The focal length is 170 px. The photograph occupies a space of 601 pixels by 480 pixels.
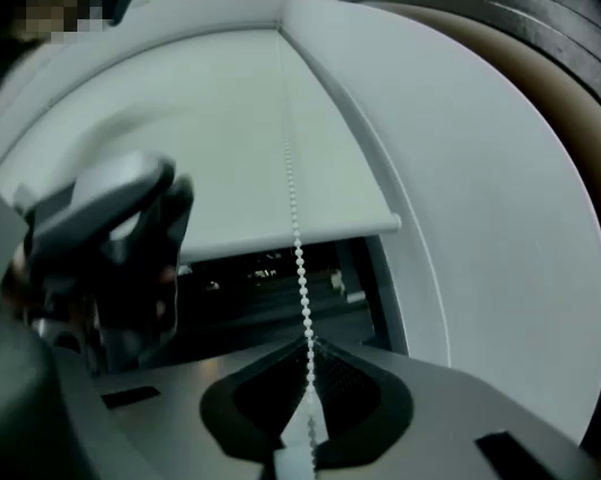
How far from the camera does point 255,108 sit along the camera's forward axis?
0.912 ft

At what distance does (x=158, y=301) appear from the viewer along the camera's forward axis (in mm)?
83

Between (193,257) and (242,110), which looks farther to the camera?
(242,110)

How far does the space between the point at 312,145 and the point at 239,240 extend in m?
0.174

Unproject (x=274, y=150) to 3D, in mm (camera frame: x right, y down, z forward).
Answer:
(-38, -131, 236)

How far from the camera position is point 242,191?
212mm

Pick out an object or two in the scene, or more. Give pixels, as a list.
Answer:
- white bead chain [301, 275]

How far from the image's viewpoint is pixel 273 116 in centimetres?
26.6

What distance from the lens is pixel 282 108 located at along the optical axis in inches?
10.85

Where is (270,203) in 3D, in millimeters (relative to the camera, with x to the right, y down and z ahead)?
(-36, -44, 207)

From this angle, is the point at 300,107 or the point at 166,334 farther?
the point at 300,107

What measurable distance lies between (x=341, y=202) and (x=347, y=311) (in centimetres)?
16.9

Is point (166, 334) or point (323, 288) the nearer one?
point (166, 334)

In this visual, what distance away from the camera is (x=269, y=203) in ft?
0.678

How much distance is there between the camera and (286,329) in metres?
0.235

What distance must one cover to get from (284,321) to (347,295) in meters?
0.103

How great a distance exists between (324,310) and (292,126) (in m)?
0.296

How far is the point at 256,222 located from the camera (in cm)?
19.5
